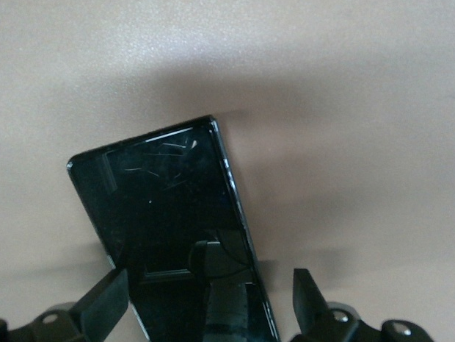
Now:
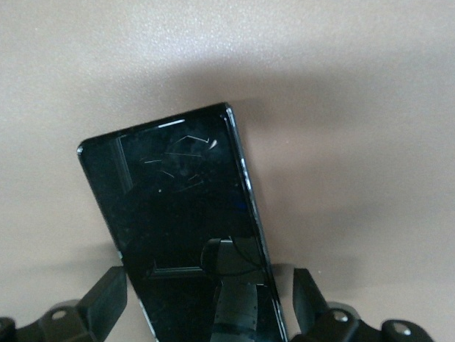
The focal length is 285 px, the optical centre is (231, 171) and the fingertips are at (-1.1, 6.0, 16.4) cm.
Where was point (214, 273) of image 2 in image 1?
[202, 275]
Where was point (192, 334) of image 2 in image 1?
[186, 334]
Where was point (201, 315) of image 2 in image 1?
[192, 315]
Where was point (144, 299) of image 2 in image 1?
[137, 305]
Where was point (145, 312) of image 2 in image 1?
[139, 317]
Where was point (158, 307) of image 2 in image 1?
[151, 312]
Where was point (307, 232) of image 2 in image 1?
[291, 225]
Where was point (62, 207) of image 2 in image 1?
[50, 213]
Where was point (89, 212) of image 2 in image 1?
[76, 216]
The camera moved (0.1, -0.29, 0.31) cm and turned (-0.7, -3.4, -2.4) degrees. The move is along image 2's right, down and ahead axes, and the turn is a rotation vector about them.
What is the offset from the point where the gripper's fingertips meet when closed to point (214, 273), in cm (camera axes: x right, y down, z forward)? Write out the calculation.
Same point in image 1: (202, 275)
Lens distortion: small
With the camera's turn undone = (202, 275) rotated by (0.7, 3.4, 2.4) degrees = (215, 270)
Disparity in y = 270 - 273 = -3 px, too small to triangulate
Depth by eye ≈ 13.7 cm
Right of the camera = (x - centre x) * depth / focal length = (214 - 231) * 13.7 / 285 = -0.8 cm
Down from the camera = (y - centre y) * depth / focal length = (273 - 171) * 13.7 / 285 = 4.9 cm
From the fingertips = (right, down, depth) - fingertips = (-0.8, 4.9, 13.7) - (-1.1, 6.0, 16.4) = (0.3, -1.1, -2.7) cm
Between the fingers? maybe
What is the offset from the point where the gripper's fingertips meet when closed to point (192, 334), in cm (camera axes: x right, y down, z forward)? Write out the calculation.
Same point in image 1: (186, 334)
Lens distortion: small
With the camera's turn undone = (186, 334) rotated by (0.7, 3.4, 2.4) degrees = (197, 326)
Disparity in y = 326 - 334 = -8 px, too small to triangulate
Depth by eye ≈ 14.8 cm
Right of the camera = (x - centre x) * depth / focal length = (192 - 231) * 14.8 / 285 = -2.0 cm
Down from the camera = (y - centre y) * depth / focal length = (334 - 171) * 14.8 / 285 = 8.5 cm
From the fingertips = (right, down, depth) - fingertips = (-2.0, 8.5, 14.8) - (-1.1, 6.0, 16.4) = (-0.9, 2.5, -1.6) cm
Between the fingers? no
